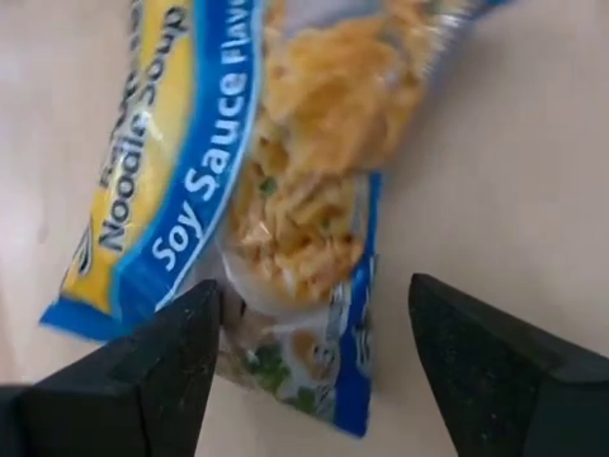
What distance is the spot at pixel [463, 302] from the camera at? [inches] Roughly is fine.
3
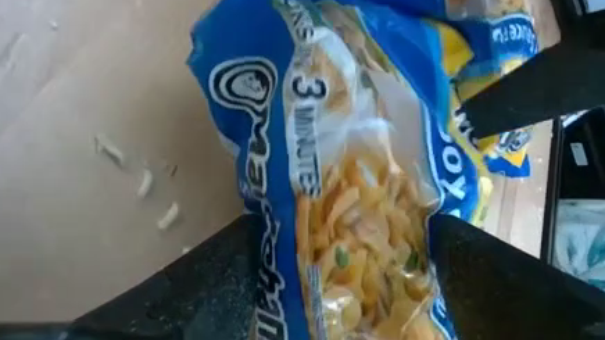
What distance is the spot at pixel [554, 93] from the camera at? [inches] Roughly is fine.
5
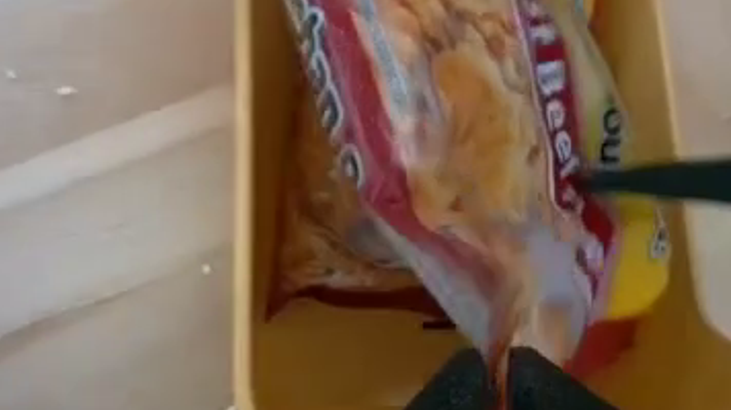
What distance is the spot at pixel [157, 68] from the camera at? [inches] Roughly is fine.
9
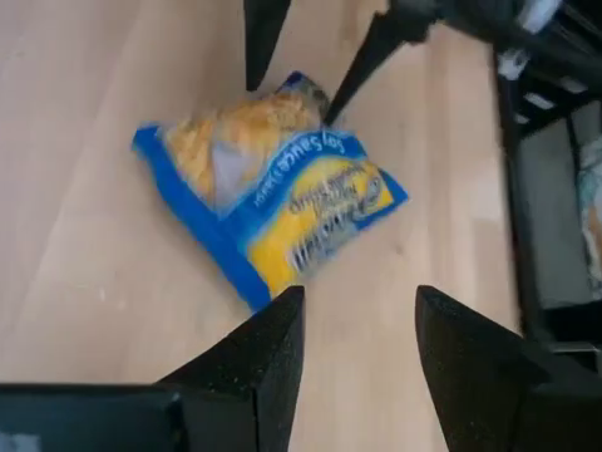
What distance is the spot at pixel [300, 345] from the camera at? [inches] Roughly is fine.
4
